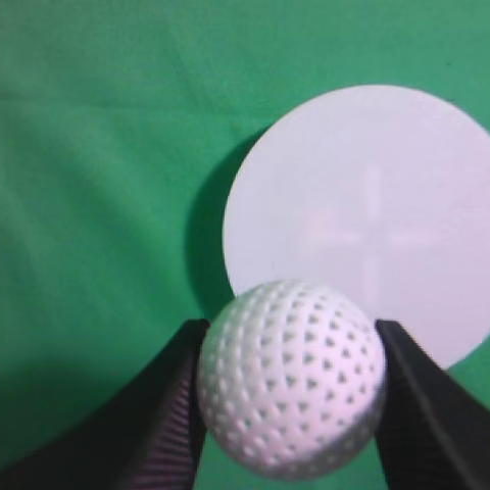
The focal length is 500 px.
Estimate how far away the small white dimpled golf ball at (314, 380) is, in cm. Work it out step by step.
True size ~ 3.6 cm
Edges: (197, 380), (384, 380)
Size in pixels = 384 - 197 = 187 px
Distance from the camera = focal length * true size / size in pixels = 500 * 3.6 / 187 = 9.6 cm
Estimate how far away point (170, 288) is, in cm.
22.7
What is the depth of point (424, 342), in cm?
20.4
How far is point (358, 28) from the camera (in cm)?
21.4
